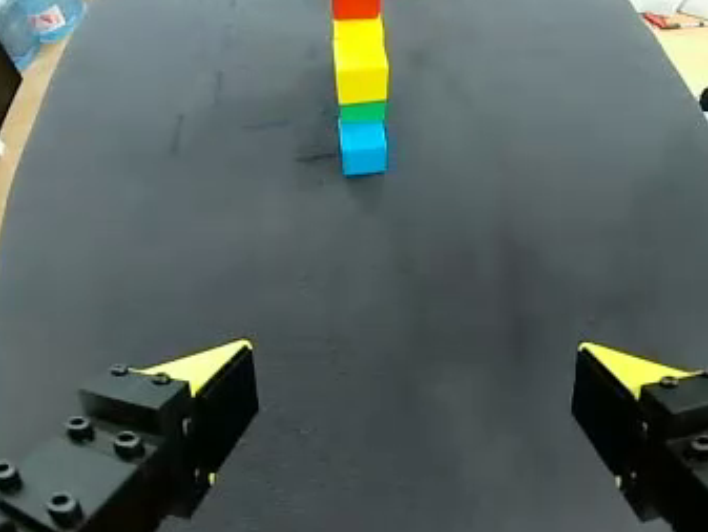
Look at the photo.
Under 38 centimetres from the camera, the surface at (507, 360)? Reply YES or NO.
YES
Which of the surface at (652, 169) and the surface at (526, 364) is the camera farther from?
surface at (652, 169)
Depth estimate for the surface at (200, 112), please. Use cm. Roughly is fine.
34
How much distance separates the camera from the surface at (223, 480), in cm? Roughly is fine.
24
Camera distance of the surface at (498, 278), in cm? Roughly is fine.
28
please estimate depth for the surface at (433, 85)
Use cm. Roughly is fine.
34
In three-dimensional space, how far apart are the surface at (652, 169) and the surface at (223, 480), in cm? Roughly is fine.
40
